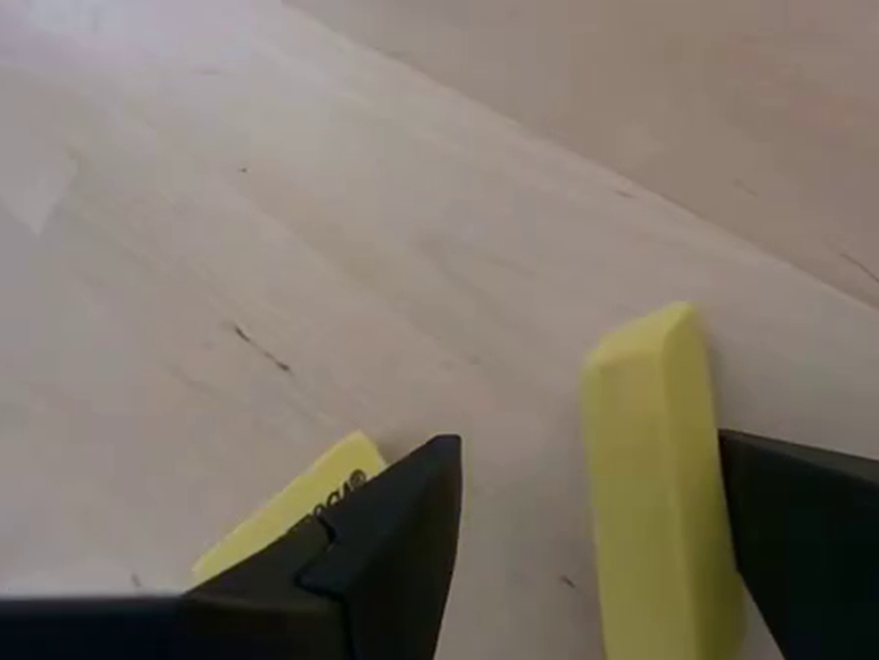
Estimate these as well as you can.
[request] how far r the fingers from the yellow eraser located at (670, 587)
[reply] It's 2.5 cm.
